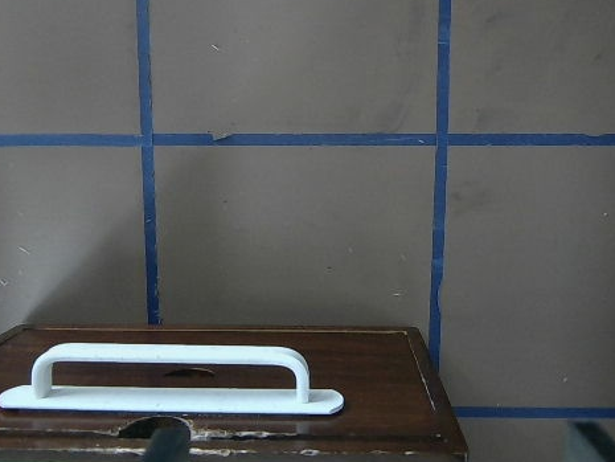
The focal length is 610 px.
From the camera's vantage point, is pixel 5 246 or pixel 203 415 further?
pixel 5 246

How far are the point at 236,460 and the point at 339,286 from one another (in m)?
0.218

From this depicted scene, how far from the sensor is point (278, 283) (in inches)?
20.73

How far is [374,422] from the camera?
354mm

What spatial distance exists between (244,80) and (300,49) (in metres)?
0.052

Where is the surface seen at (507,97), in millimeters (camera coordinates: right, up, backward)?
(163, 109, -489)

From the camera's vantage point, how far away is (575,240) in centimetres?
50.7

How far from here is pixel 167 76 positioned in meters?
0.500

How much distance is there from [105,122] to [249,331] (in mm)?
210

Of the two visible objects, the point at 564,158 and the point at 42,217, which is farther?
the point at 42,217

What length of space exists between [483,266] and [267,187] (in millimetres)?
194

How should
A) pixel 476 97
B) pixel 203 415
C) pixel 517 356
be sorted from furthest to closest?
pixel 517 356
pixel 476 97
pixel 203 415

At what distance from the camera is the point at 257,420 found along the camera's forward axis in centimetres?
35.7

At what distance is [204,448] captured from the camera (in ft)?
1.093

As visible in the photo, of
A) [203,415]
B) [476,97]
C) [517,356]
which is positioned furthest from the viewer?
[517,356]

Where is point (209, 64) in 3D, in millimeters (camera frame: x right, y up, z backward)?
(-80, 136, -497)

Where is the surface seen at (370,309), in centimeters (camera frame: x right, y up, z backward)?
(5.5, -6.7, -52.6)

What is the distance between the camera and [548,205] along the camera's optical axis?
19.79 inches

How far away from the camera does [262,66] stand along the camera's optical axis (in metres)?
0.495

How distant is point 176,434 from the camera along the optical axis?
5.63 inches

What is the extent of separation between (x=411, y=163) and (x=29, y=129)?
318 mm

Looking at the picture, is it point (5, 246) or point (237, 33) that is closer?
point (237, 33)

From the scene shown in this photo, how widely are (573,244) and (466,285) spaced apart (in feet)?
0.315
